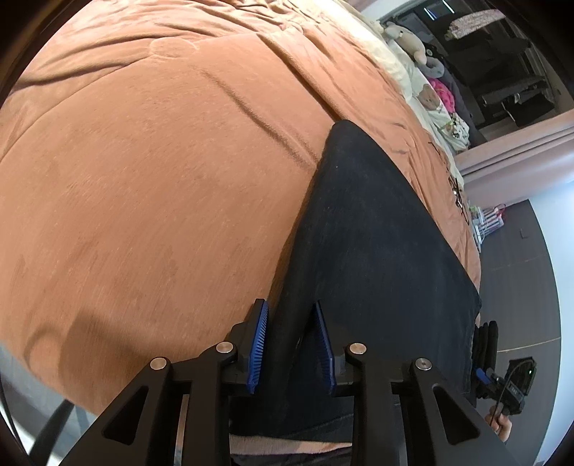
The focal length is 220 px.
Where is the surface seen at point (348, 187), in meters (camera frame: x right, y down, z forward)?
(0.055, -0.056, 0.194)

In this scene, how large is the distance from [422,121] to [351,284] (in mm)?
1033

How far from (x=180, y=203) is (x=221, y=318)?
67mm

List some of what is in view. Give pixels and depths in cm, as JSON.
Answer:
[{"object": "orange bedspread", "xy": [161, 179], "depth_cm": 10.7}]

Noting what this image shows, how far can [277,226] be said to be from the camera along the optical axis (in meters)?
0.150

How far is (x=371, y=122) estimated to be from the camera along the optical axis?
33.3 centimetres

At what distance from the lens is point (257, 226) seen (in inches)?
5.52

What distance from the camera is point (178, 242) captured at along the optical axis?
106 millimetres

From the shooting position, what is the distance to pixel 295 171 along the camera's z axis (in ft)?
0.579

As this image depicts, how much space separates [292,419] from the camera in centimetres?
10.0

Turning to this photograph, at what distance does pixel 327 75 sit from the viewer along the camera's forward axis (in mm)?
296

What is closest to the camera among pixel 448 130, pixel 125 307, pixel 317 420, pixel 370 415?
pixel 370 415

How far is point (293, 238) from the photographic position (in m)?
0.155

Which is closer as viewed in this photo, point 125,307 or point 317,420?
point 125,307

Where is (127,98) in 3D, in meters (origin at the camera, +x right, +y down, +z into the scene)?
(-0.114, -0.106, 0.098)

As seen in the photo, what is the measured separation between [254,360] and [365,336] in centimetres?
11.6

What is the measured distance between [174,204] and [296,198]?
0.092 meters

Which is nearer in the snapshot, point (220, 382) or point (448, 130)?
point (220, 382)
